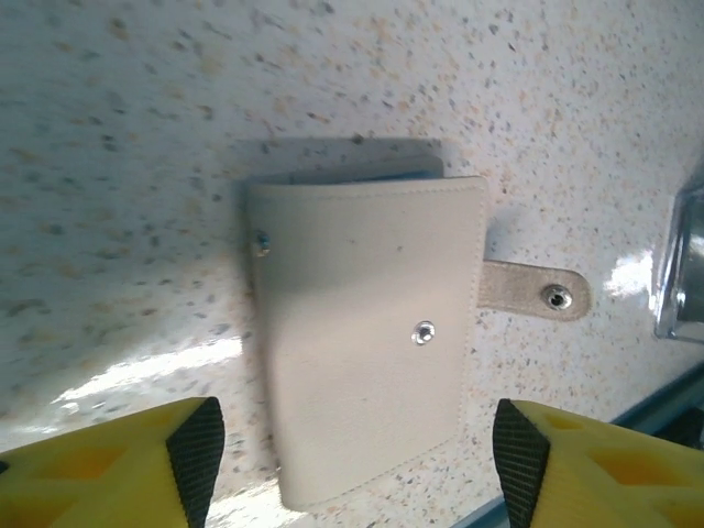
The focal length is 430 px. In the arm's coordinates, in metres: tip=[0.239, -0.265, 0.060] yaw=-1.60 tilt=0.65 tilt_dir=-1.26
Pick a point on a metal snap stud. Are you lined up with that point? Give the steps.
Metal snap stud: pixel (556, 296)
Spot straight below the gripper: (286, 358)
Gap right in the picture ≈ 0.101 m
Gap up in the picture ≈ 0.003 m
Picture right, in the arm's axes = (cos(yaw), sin(yaw)) = (cos(-1.60), sin(-1.60)) = (-0.029, -1.000)
Picture up, in the arm's axes = (-sin(yaw), cos(yaw)) = (1.000, -0.029)
Move = gap right · picture right + gap up · picture up = 0.101 · (-0.029, -1.000) + 0.003 · (1.000, -0.029) = (0.000, -0.101) m
Target = tip + move = (0.239, -0.265) + (0.000, -0.101) = (0.239, -0.366) m
Length of the move = √(0.000² + (-0.101)²) = 0.101 m
Lined up (within 0.02 m)? 0.101 ≥ 0.02, so no
